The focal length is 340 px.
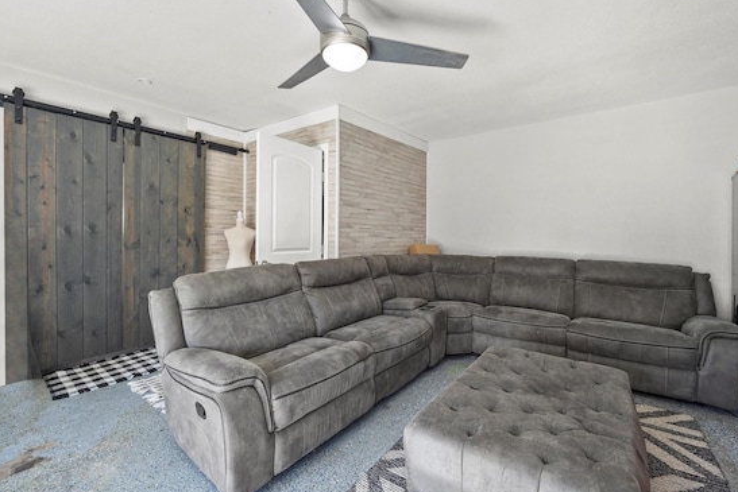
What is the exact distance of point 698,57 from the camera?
2.36 m

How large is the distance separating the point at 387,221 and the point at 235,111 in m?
2.10

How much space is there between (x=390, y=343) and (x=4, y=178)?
3.21 m

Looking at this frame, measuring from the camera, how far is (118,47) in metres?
2.38

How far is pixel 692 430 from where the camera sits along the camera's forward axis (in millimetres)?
2009

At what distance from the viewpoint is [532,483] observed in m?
1.11

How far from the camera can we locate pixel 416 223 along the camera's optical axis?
15.2 ft

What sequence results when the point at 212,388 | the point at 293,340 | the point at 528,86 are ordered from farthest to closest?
the point at 528,86 → the point at 293,340 → the point at 212,388

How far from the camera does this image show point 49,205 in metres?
2.87

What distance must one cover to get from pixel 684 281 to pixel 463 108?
252 cm

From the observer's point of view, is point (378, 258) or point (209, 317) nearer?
point (209, 317)

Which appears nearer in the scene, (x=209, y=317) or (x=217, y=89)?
(x=209, y=317)

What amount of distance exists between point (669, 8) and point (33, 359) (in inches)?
197

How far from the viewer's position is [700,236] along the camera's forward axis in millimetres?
3024

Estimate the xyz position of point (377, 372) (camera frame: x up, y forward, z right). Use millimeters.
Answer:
(-822, 2220, 57)

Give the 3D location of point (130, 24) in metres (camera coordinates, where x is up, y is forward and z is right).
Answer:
(1.37, 2.10, -1.48)

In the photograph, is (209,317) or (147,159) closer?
(209,317)

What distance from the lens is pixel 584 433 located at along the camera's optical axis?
129 cm

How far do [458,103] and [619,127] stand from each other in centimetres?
169

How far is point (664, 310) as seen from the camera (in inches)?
111

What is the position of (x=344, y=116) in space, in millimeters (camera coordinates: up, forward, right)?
(1366, 3537, -248)

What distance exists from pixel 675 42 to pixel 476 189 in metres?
2.33

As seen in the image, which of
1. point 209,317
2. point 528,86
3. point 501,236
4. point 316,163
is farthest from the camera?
point 501,236
